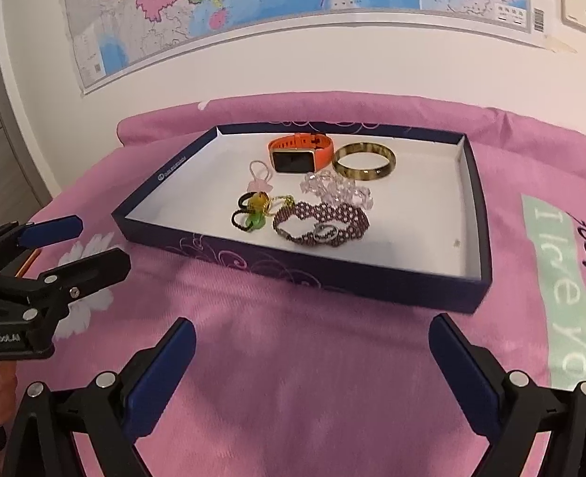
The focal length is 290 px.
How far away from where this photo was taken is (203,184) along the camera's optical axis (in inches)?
11.47

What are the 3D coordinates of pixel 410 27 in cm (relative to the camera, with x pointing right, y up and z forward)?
(13.1, 24.4, 24.4)

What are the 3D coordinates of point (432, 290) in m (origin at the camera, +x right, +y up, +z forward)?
(0.072, -0.027, 0.135)

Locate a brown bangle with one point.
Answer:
[363,162]

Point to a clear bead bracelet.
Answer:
(338, 192)

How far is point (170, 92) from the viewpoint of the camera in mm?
449

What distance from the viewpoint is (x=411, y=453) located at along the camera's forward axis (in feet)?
0.309

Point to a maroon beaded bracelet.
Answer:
(324,225)

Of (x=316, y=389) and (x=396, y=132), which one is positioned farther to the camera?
(x=396, y=132)

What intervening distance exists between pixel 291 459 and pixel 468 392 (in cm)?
8.5

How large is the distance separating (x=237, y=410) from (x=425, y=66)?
0.373 metres

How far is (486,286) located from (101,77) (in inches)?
30.43

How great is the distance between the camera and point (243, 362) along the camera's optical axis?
0.146 metres

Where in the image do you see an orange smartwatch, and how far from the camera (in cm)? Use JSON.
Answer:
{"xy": [298, 152], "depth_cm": 25.7}

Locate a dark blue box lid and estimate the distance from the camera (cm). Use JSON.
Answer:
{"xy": [309, 274], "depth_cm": 16.5}

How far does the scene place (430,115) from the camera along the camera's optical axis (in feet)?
0.942

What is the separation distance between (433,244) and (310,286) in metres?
0.090

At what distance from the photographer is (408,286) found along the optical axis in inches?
5.52

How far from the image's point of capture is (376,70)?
0.301 m

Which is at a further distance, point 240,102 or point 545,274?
point 240,102

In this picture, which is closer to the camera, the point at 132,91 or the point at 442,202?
the point at 442,202

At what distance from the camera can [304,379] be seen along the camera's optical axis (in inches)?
5.26

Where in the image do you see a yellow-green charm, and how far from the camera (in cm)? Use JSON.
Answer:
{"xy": [258, 213], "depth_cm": 22.7}
